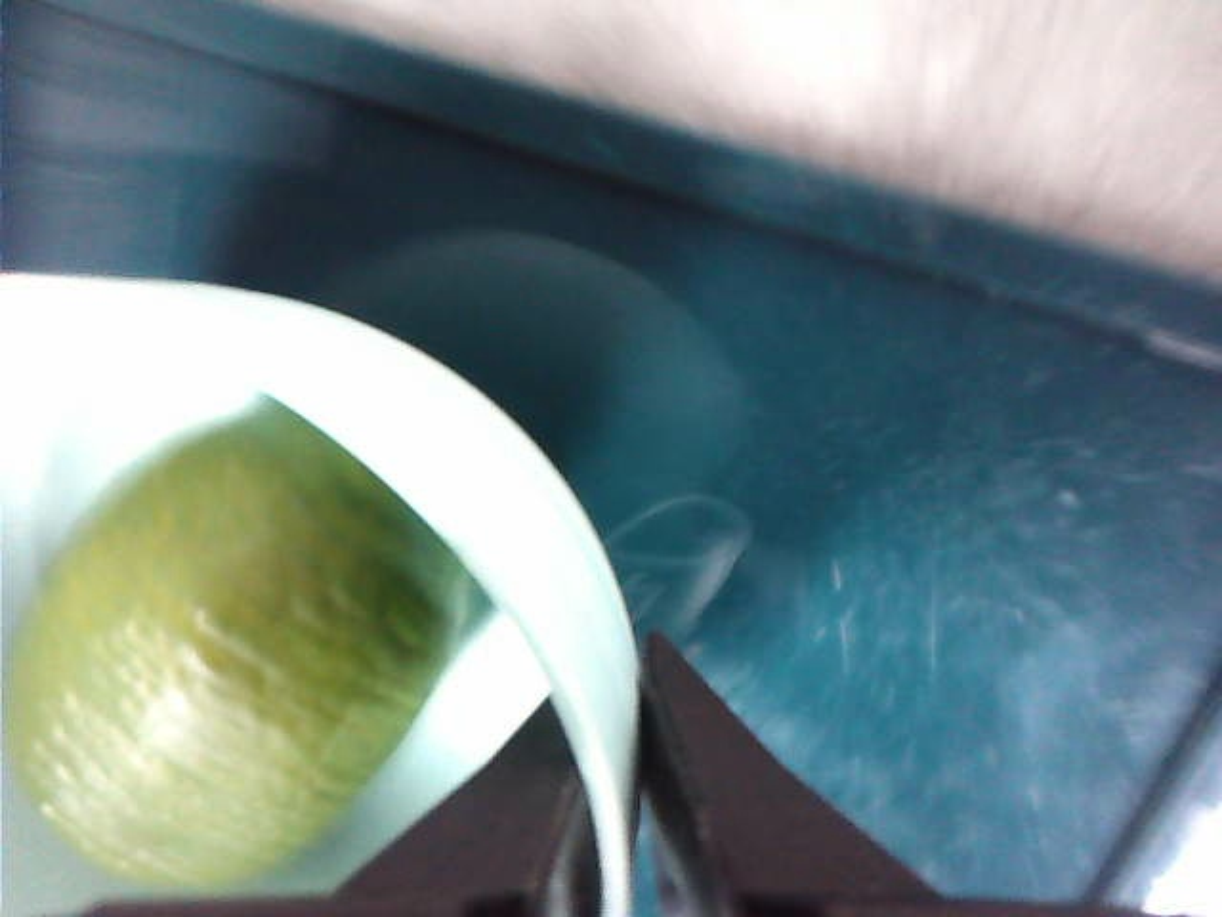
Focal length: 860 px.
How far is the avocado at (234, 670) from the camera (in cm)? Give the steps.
Actual size: about 5.0 cm
Edge pixels: (72, 536), (368, 780)
Size in pixels = sqrt((368 - 72)^2 + (780 - 536)^2) = 384 px
Distance = focal length * actual size / size in pixels = 860 * 5.0 / 384 = 11.2 cm
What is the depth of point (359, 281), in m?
0.154
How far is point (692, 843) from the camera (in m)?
0.082
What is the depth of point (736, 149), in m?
0.134
